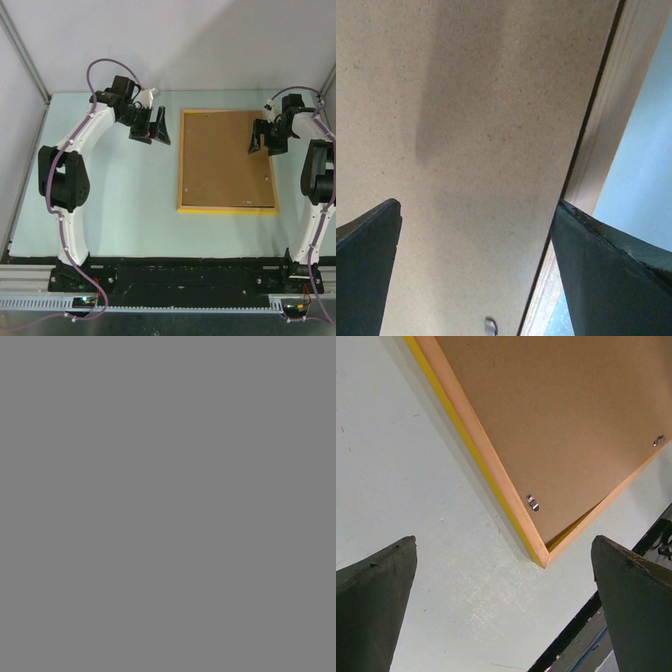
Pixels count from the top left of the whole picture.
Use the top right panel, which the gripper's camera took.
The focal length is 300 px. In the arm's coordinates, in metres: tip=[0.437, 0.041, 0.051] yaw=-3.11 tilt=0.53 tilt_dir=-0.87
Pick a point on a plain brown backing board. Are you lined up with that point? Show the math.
Plain brown backing board: at (385, 91)
Going straight down, the gripper lands at: (483, 189)
Error right in the picture ~ -0.058 m
Error up in the picture ~ 0.047 m
Picture right, in the arm's axes = (cos(yaw), sin(yaw)) = (cos(-3.11), sin(-3.11)) = (-1.000, -0.032)
Picture up, in the arm's axes = (-sin(yaw), cos(yaw)) = (0.032, -1.000)
Move = error right * picture right + error up * picture up = -0.058 * (-1.000, -0.032) + 0.047 * (0.032, -1.000) = (0.060, -0.045) m
Goal = tip + move = (0.437, 0.041) + (0.060, -0.045) = (0.497, -0.004) m
Length of the move = sqrt(0.060**2 + (-0.045)**2) = 0.075 m
Lined up (within 0.02 m)? 0.075 >= 0.02, so no
